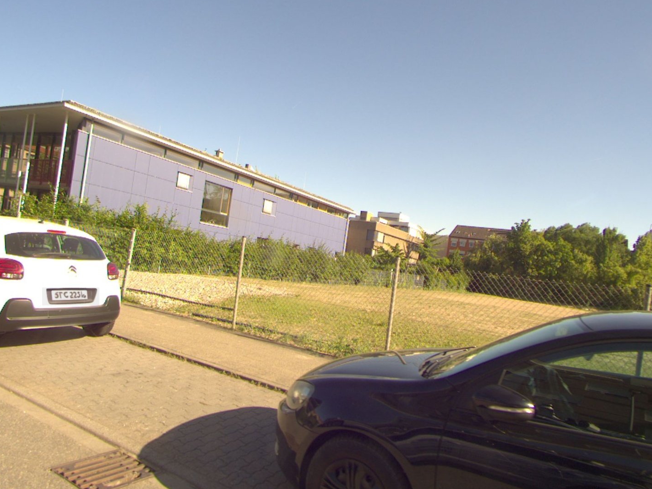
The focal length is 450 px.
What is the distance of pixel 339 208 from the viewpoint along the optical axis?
45410 millimetres

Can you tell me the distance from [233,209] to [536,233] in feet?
127

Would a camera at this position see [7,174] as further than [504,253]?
No

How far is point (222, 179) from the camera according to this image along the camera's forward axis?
32030mm

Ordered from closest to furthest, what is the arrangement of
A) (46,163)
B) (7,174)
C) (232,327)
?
(232,327) → (46,163) → (7,174)

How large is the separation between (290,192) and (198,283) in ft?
86.6

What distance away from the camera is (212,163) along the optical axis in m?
30.9

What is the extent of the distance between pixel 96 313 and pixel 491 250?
6132 cm

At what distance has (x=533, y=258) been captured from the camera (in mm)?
54901

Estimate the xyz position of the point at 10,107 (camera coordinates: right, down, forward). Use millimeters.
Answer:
(-17562, -7305, 25495)

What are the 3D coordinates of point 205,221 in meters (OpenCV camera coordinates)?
(-8.33, -1.51, 31.34)

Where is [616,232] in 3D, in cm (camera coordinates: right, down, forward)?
(3467, -130, 5402)

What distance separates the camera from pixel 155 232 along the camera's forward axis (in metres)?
16.1

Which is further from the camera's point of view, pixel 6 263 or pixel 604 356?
pixel 6 263

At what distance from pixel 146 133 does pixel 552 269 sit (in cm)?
4783

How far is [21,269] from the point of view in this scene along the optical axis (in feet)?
16.8

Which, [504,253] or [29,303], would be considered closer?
[29,303]

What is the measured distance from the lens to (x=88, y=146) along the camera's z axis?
23.5 m

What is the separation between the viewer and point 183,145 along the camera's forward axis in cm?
2868

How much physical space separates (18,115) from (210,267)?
1548cm

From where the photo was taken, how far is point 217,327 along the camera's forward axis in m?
7.96

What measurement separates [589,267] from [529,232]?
33.2ft

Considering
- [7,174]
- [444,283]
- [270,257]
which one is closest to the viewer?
[270,257]
